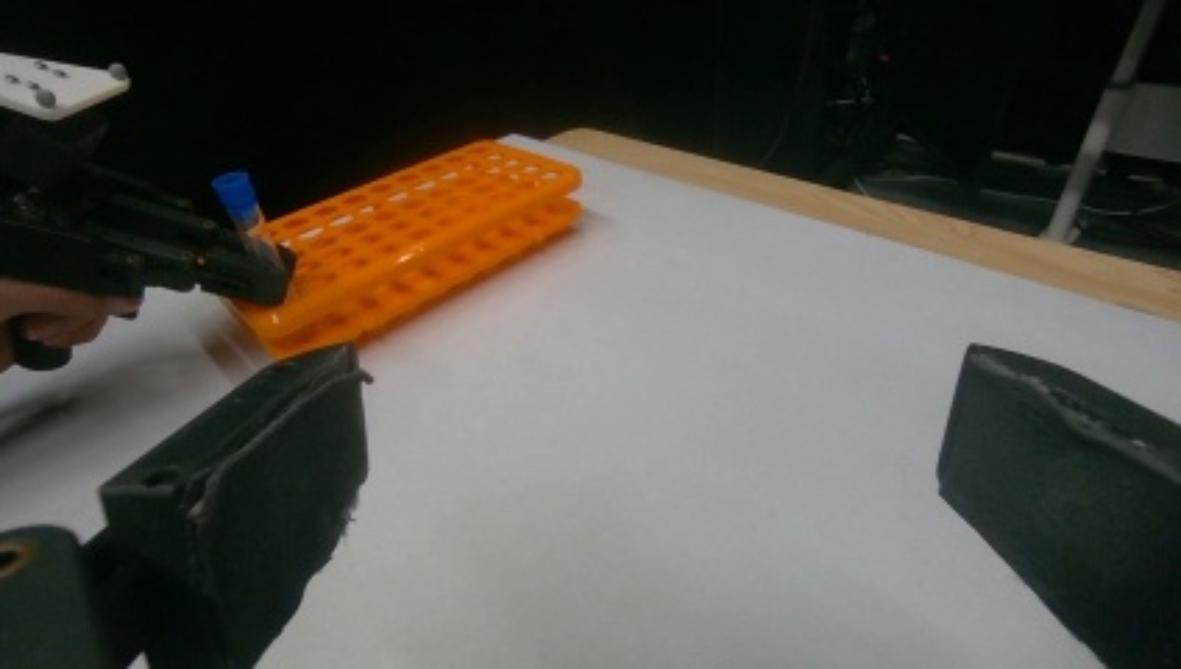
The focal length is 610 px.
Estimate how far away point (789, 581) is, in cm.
22.8
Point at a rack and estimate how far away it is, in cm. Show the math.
Pixel: (419, 232)
Endpoints: (234, 314), (581, 177)
Apparent span = √((581 − 234)² + (314 − 177)²) = 373 px
Actual span ≈ 24.0 cm
Distance from the camera = focal length × actual span ÷ apparent span = 610 × 24.0 ÷ 373 = 39.2 cm
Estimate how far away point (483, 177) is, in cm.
44.9
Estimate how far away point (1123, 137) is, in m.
1.322
